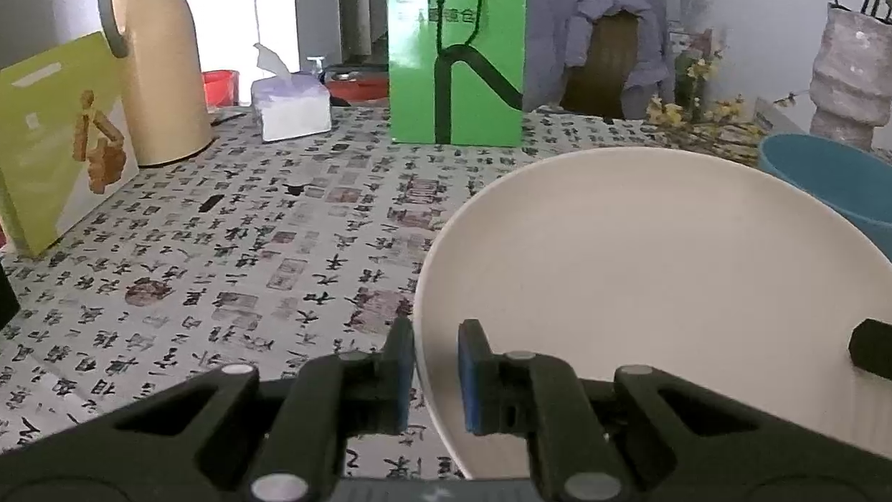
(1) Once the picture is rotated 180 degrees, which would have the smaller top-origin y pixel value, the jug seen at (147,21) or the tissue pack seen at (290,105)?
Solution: The tissue pack
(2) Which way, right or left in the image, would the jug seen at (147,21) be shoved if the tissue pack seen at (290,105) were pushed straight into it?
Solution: Left
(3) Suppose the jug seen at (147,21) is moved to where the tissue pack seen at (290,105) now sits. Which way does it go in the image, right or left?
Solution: Right
